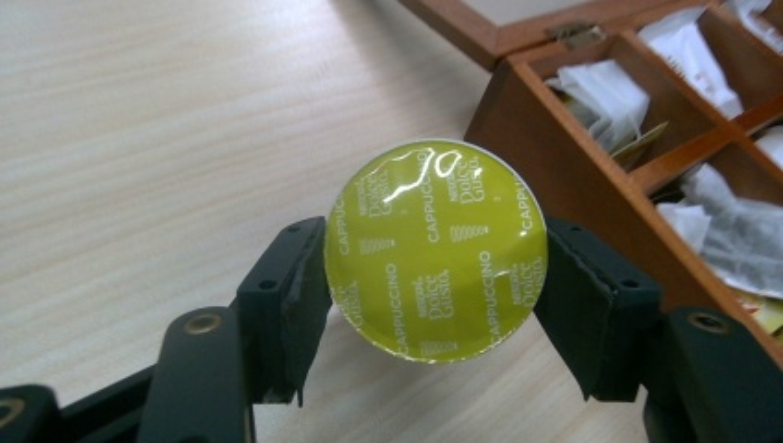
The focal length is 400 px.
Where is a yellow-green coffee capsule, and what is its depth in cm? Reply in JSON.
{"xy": [436, 248], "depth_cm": 8.8}
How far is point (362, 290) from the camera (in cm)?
9.0
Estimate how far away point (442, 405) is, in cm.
13.9
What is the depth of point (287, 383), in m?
0.071
